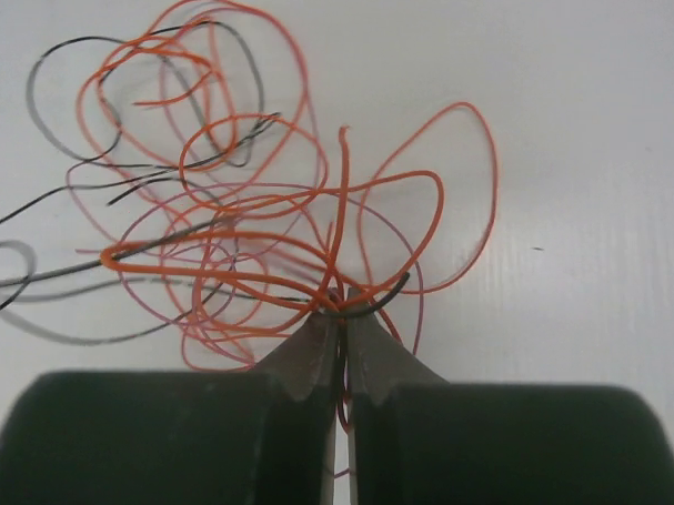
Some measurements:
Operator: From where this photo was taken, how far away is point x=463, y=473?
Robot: That's 30 millimetres.
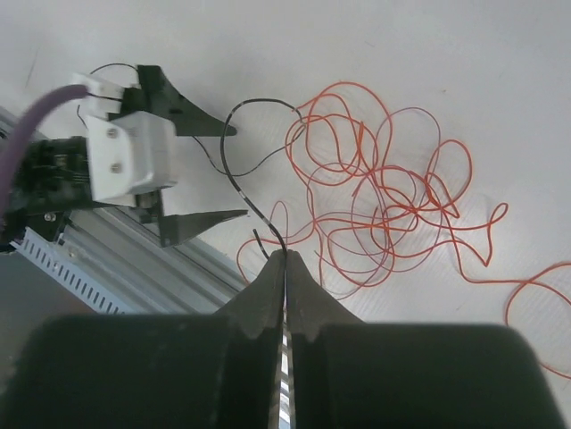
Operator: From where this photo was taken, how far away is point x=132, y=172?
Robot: That's 214 millimetres.
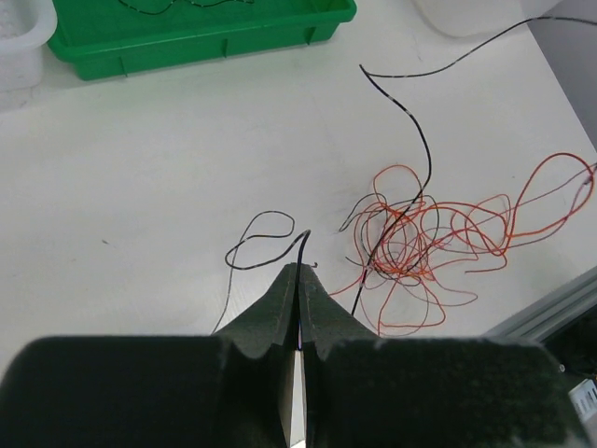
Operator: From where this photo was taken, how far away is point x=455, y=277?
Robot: That's 500 millimetres.
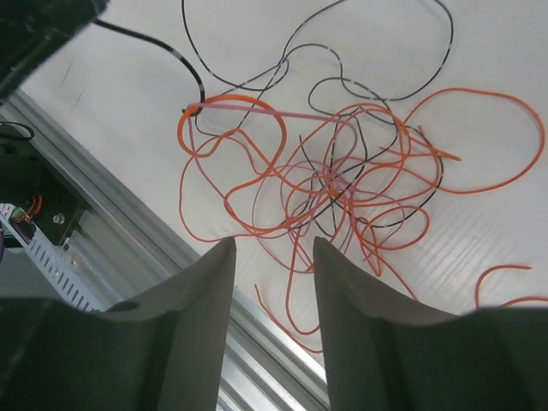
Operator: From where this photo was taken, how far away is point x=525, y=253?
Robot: That's 247 millimetres.
